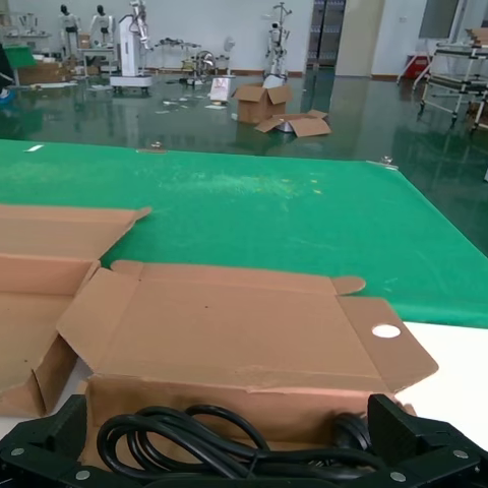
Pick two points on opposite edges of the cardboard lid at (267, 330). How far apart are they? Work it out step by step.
Physical size ~ 31.4 cm
Opposite edges: (63, 315), (416, 342)
Size in the image = sqrt((416 - 63)**2 + (342 - 315)**2) = 354 px
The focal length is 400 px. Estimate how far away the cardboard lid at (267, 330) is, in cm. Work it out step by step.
Depth = focal length * physical size / size in the image = 400 * 31.4 / 354 = 35.5 cm
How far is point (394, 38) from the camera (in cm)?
557.5
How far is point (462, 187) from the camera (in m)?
2.537
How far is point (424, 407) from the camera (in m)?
0.348
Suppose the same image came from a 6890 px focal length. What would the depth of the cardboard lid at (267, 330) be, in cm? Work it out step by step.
Depth = focal length * physical size / size in the image = 6890 * 31.4 / 354 = 611.1 cm
